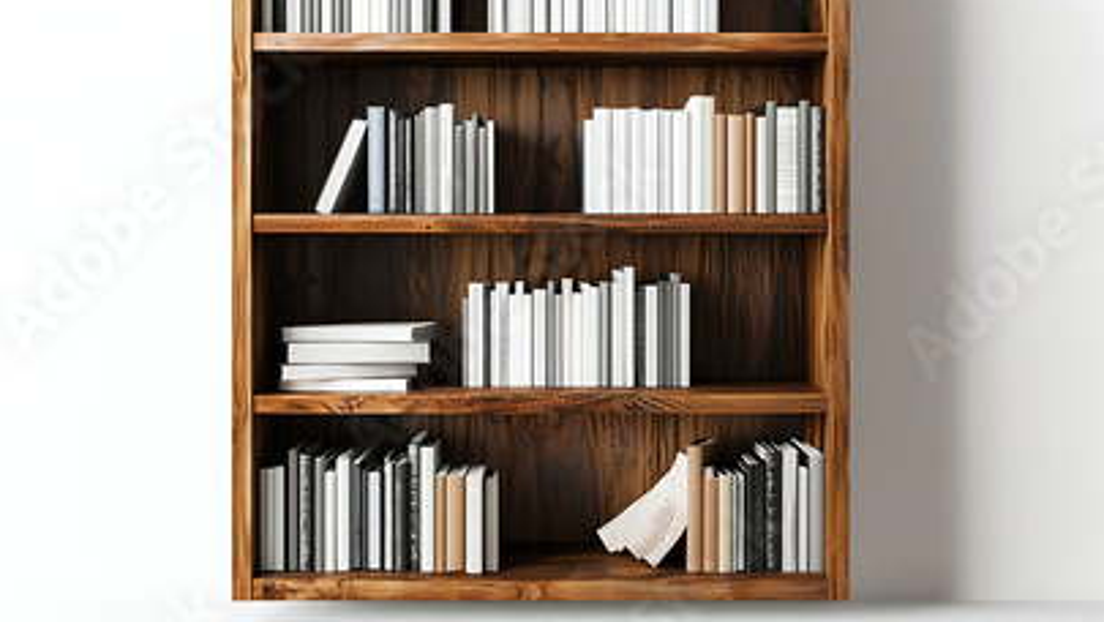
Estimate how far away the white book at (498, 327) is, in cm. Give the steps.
Opposite edges: (499, 282), (499, 387)
Physical size ≈ 19.7 cm
Size in pixels = 387 - 282 = 105 px
Focal length ≈ 1170 px
Distance from the camera = focal length * physical size / size in pixels = 1170 * 19.7 / 105 = 219.5 cm
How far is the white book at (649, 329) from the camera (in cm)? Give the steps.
Opposite edges: (649, 284), (649, 387)
Physical size ≈ 19.3 cm
Size in pixels = 387 - 284 = 103 px
Distance from the camera = focal length * physical size / size in pixels = 1170 * 19.3 / 103 = 219.2 cm
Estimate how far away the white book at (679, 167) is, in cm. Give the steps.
Opposite edges: (680, 109), (680, 213)
Physical size ≈ 19.0 cm
Size in pixels = 213 - 109 = 104 px
Distance from the camera = focal length * physical size / size in pixels = 1170 * 19.0 / 104 = 213.8 cm
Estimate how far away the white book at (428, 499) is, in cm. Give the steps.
Opposite edges: (430, 443), (430, 572)
Physical size ≈ 23.7 cm
Size in pixels = 572 - 443 = 129 px
Distance from the camera = focal length * physical size / size in pixels = 1170 * 23.7 / 129 = 215.0 cm
